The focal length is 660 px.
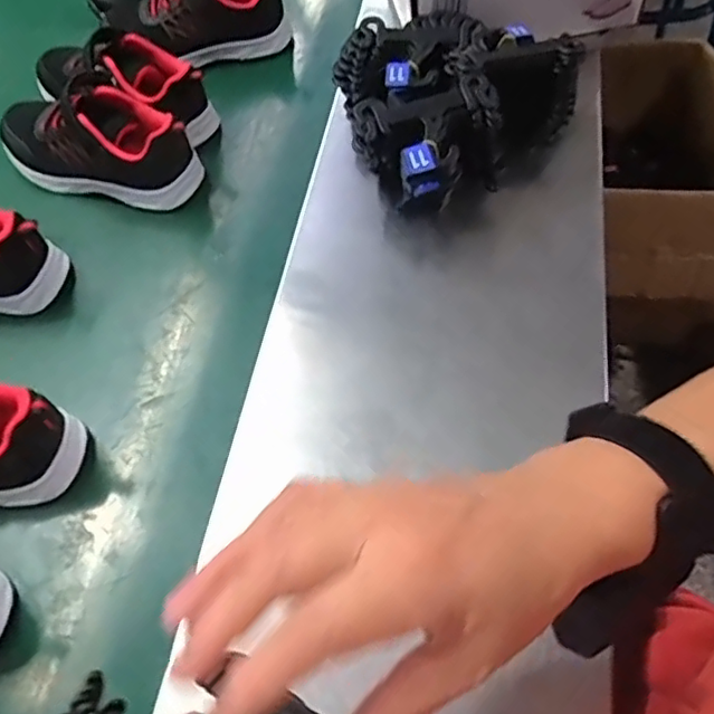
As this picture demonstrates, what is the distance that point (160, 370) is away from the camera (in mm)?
501

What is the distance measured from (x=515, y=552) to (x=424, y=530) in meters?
0.032

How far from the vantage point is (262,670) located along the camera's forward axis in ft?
0.640

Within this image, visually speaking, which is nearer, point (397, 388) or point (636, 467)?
point (636, 467)

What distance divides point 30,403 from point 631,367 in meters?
1.098

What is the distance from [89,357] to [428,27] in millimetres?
392

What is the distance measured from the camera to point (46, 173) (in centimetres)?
59.5

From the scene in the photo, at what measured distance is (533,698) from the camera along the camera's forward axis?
1.234 ft

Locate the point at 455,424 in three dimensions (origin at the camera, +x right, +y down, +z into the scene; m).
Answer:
(0.065, 0.044, 0.438)

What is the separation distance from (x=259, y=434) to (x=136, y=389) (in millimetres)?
117

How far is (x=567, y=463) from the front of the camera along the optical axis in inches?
9.89

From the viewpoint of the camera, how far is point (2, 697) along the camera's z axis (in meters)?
0.396

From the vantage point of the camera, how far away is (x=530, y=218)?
1.772 feet

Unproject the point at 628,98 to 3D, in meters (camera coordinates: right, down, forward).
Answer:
(0.495, -0.470, 1.205)

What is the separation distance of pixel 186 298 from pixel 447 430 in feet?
0.790

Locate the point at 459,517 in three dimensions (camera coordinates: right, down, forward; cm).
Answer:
(3.5, 5.5, 22.5)

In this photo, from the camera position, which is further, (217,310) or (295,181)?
(295,181)

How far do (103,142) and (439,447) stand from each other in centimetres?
37.7

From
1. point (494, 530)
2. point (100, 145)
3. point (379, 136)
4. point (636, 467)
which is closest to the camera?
point (494, 530)

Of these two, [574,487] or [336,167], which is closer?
[574,487]

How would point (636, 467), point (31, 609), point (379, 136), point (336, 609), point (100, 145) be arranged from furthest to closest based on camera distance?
point (100, 145)
point (379, 136)
point (31, 609)
point (636, 467)
point (336, 609)

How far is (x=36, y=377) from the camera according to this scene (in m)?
0.507

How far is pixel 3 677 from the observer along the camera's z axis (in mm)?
403
